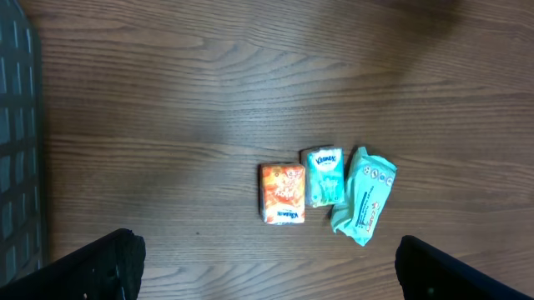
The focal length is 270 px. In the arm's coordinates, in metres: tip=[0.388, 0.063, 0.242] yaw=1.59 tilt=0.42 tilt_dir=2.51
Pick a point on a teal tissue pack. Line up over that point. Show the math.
Teal tissue pack: at (321, 158)
Going straight down, the gripper lands at: (215, 153)
Offset right in the image ≈ 0.129 m
Offset up in the image ≈ -0.007 m
Image right, in the arm's axes = (cos(yaw), sin(yaw)) = (cos(1.59), sin(1.59)) = (-0.019, 1.000)
Image up, in the arm's axes = (-sin(yaw), cos(yaw)) = (-1.000, -0.019)
Move = offset right × image right + offset up × image up = 0.129 × (-0.019, 1.000) + (-0.007) × (-1.000, -0.019) = (0.005, 0.129) m
New position = tip + move = (0.388, 0.063) + (0.005, 0.129) = (0.393, 0.192) m
Length of the move = √(0.005² + 0.129²) = 0.129 m
Lined up already (within 0.02 m)? 0.129 ≥ 0.02, so no
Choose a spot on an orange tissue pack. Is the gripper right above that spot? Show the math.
Orange tissue pack: at (282, 176)
Going straight down, the gripper lands at: (215, 153)
Offset right in the image ≈ 0.078 m
Offset up in the image ≈ -0.026 m
Image right, in the arm's axes = (cos(yaw), sin(yaw)) = (cos(1.59), sin(1.59)) = (-0.019, 1.000)
Image up, in the arm's axes = (-sin(yaw), cos(yaw)) = (-1.000, -0.019)
Move = offset right × image right + offset up × image up = 0.078 × (-0.019, 1.000) + (-0.026) × (-1.000, -0.019) = (0.025, 0.078) m
New position = tip + move = (0.388, 0.063) + (0.025, 0.078) = (0.413, 0.141) m
Length of the move = √(0.025² + 0.078²) = 0.082 m
Lined up (within 0.02 m)? 0.082 ≥ 0.02, so no
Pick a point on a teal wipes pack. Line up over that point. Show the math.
Teal wipes pack: at (371, 172)
Going straight down, the gripper lands at: (215, 153)
Offset right in the image ≈ 0.206 m
Offset up in the image ≈ -0.029 m
Image right, in the arm's axes = (cos(yaw), sin(yaw)) = (cos(1.59), sin(1.59)) = (-0.019, 1.000)
Image up, in the arm's axes = (-sin(yaw), cos(yaw)) = (-1.000, -0.019)
Move = offset right × image right + offset up × image up = 0.206 × (-0.019, 1.000) + (-0.029) × (-1.000, -0.019) = (0.025, 0.207) m
New position = tip + move = (0.388, 0.063) + (0.025, 0.207) = (0.413, 0.270) m
Length of the move = √(0.025² + 0.207²) = 0.209 m
Lined up already (within 0.02 m)? 0.209 ≥ 0.02, so no
